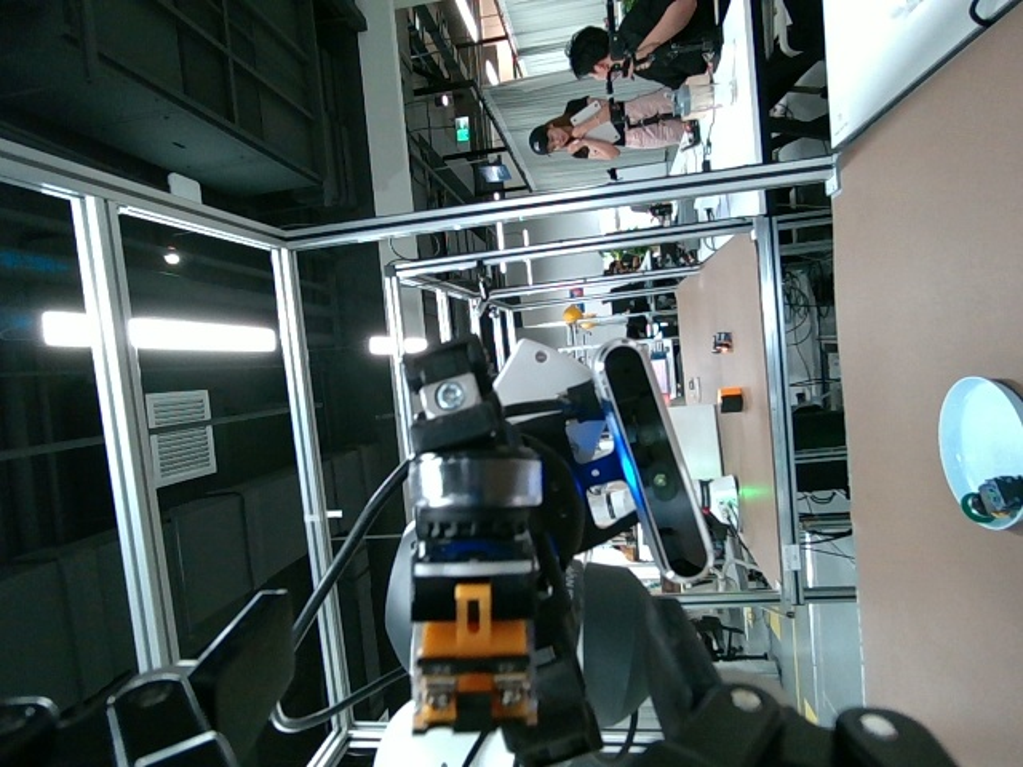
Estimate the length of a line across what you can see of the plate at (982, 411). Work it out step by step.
Actual size ~ 13.6 cm
Edge pixels: (980, 377), (980, 483)
Apparent size = 483 - 377 = 106 px
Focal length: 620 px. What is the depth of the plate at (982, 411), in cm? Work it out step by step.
Depth = focal length * actual size / apparent size = 620 * 13.6 / 106 = 79.5 cm
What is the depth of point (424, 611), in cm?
17.0
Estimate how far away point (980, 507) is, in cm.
74.0
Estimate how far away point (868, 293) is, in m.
1.081
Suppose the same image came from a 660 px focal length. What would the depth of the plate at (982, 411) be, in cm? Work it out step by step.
Depth = focal length * actual size / apparent size = 660 * 13.6 / 106 = 84.7 cm
